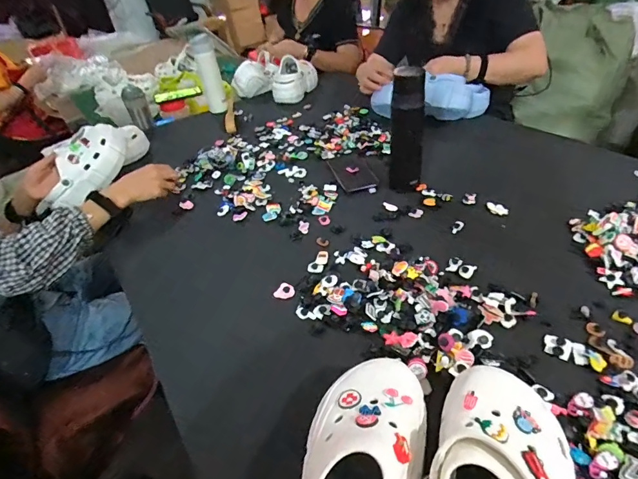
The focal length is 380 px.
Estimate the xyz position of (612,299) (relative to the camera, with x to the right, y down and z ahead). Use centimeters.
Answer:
(41.3, 8.5, 53.9)

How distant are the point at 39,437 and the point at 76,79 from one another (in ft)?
6.00

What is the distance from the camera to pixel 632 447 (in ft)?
1.27

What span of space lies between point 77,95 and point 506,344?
2075 mm

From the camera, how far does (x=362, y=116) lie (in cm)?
113.5

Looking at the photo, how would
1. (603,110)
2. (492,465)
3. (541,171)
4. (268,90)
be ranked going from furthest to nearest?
(603,110) > (268,90) > (541,171) > (492,465)

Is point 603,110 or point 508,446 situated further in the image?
point 603,110

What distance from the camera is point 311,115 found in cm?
115.5

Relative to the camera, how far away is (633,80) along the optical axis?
6.561 feet

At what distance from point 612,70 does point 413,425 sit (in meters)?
2.26

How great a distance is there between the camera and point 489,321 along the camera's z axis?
52.9 cm

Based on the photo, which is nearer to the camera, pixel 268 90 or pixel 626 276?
pixel 626 276

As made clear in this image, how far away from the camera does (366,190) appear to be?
0.82 m

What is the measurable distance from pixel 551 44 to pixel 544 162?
61.42 inches

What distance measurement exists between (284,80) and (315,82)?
0.467 feet

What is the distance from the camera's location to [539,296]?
560 millimetres

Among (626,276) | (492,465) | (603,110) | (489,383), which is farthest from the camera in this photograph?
(603,110)

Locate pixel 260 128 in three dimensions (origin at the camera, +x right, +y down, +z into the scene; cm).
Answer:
(-17.1, -33.0, 113.5)

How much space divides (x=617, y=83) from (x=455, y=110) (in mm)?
1546

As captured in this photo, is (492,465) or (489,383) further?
(489,383)

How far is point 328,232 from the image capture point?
0.73 m

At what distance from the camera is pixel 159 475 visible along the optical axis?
931 millimetres

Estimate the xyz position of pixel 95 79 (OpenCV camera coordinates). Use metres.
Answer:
(-1.235, -0.886, 2.120)
